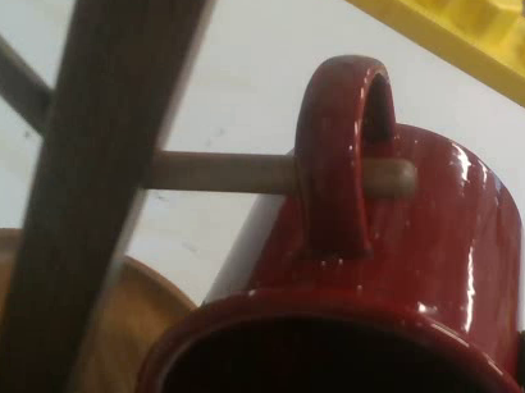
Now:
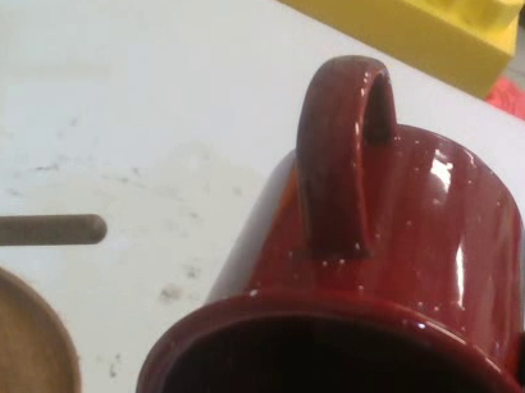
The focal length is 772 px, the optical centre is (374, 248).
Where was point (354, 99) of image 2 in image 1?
moved
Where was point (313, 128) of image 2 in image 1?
moved
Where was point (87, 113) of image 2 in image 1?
[231, 125]
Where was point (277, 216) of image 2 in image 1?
moved
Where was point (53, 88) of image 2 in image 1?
[196, 96]
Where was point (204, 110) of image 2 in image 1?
hidden
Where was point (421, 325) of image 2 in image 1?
moved
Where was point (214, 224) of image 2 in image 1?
hidden
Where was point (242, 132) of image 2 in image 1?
hidden
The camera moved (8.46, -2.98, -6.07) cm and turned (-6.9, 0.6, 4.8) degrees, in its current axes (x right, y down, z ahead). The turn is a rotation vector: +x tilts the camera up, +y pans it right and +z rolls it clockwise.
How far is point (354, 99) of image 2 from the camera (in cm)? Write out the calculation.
Same point in image 1: it moved, so can't triangulate
Depth by eye ≈ 13.9 cm
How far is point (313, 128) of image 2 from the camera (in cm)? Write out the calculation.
Same point in image 1: it moved, so can't triangulate
Depth by eye ≈ 13.6 cm
